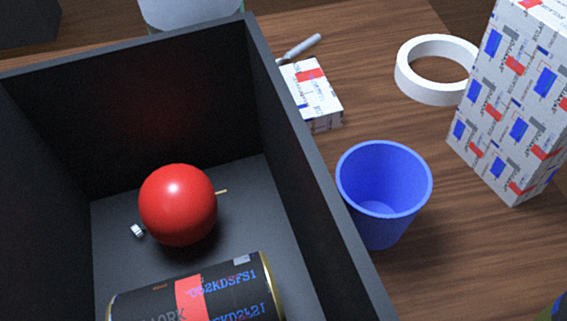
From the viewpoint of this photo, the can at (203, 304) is 306 millimeters away.
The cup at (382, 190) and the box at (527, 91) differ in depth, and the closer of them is the box.
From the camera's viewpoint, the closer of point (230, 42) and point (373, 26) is point (230, 42).
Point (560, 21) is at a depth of 306 millimeters.
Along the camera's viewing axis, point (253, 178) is 449 millimeters out.
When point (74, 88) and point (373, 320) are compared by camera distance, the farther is point (74, 88).
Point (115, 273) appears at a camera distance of 394 millimeters.
